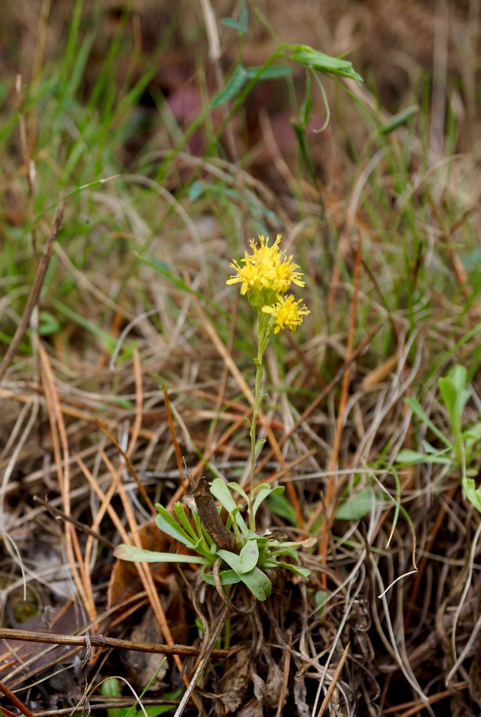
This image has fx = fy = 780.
5 cm of clearance, enough for the small yellow floret located at (265,268)? Return a boolean.

True

Length of the green flower stem located at (258,376)?

7.1 cm

What is the distance between the green flower stem located at (258,376) and the green broad leaf located at (154,556), measured point to point?

7.7 cm

what is distance of the yellow wildflower plant located at (271,313) to the camera

25.0 cm

